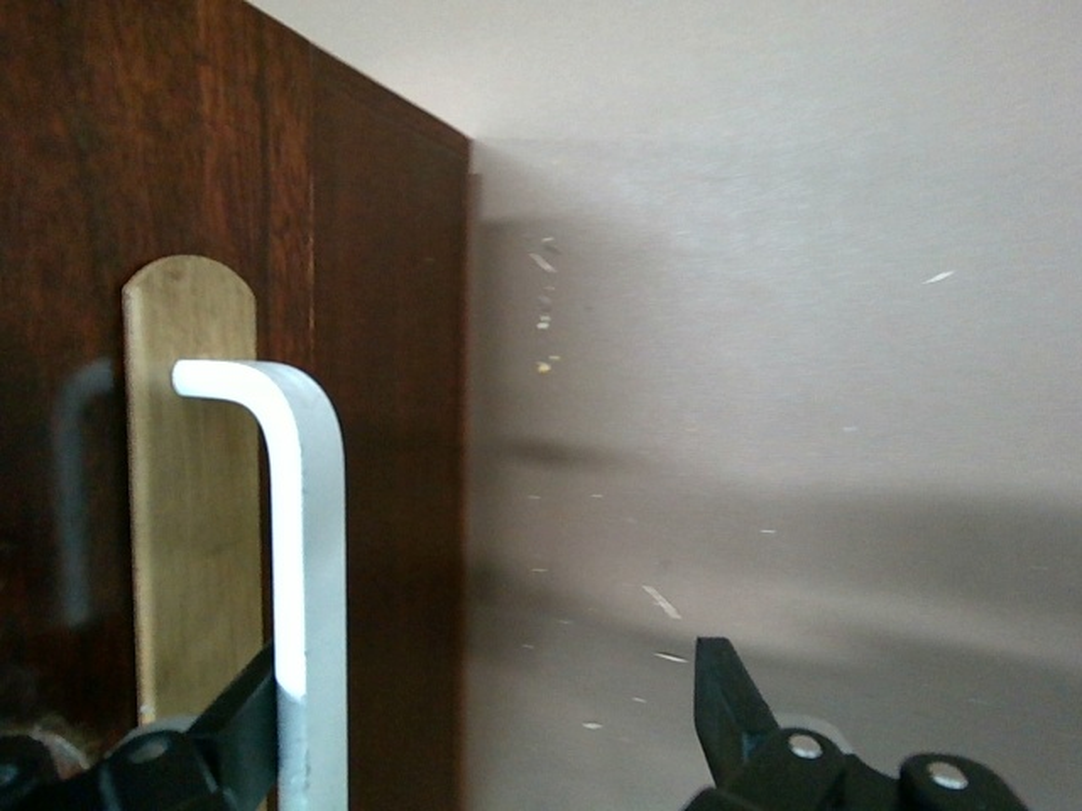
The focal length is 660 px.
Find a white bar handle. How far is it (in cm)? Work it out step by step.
Location: (283, 397)
Endpoints: (245, 361), (348, 769)
Size in pixels = √((348 - 245)² + (769 - 361)²) = 421 px
Actual size ≈ 8.7 cm
Depth = focal length × actual size / size in pixels = 660 × 8.7 / 421 = 13.6 cm
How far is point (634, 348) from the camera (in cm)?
25.3
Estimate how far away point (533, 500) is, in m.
0.275
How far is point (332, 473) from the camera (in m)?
0.129
